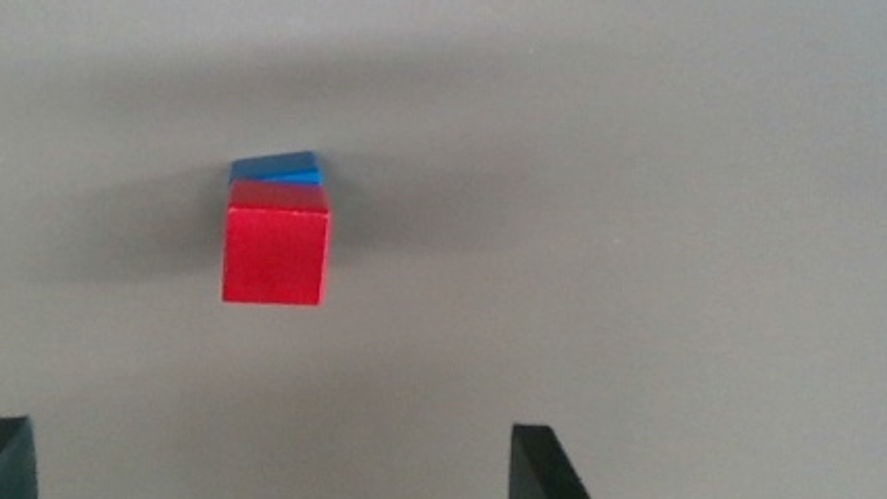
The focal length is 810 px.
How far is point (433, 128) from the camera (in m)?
0.48
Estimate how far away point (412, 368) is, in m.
0.51
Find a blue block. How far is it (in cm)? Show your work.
Pixel: (289, 168)
Endpoints: (230, 168), (320, 168)
Apparent span = 320 − 230 = 90 px
Actual span ≈ 5.2 cm
Depth = focal length × actual span / apparent span = 810 × 5.2 / 90 = 46.8 cm
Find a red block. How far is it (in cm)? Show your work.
Pixel: (278, 224)
Endpoints: (225, 240), (329, 245)
Apparent span = √((329 − 225)² + (245 − 240)²) = 104 px
Actual span ≈ 4.9 cm
Depth = focal length × actual span / apparent span = 810 × 4.9 / 104 = 38.2 cm
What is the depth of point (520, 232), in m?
0.50
